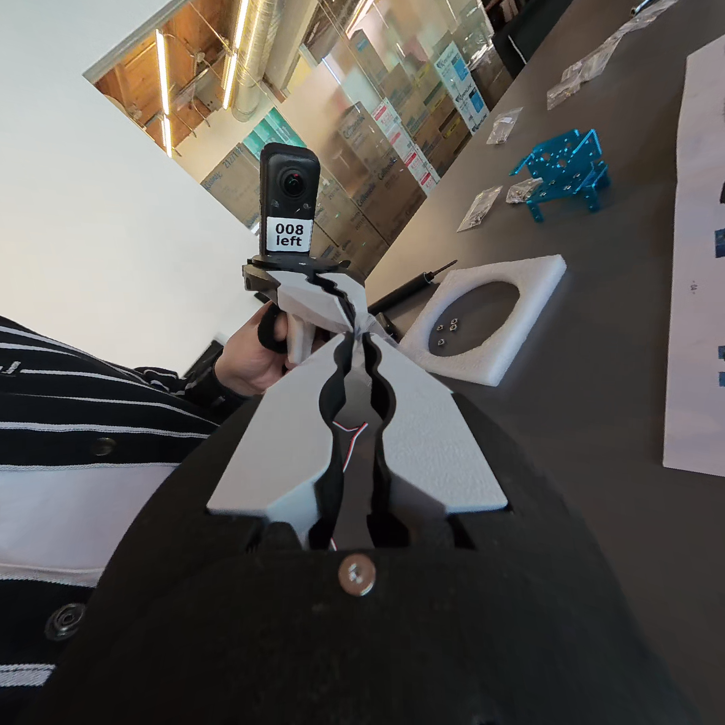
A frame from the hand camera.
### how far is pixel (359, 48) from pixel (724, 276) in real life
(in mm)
I'd say 3571 millimetres.

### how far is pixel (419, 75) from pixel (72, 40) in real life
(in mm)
I'd say 2644 millimetres.

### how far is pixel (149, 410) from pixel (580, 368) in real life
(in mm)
I'd say 334 millimetres.

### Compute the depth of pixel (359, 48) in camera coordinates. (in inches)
101.8 inches from the camera.

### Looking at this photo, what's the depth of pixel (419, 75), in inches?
I'd say 114.4 inches.

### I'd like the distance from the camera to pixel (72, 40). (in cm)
Close to 169.4 centimetres.

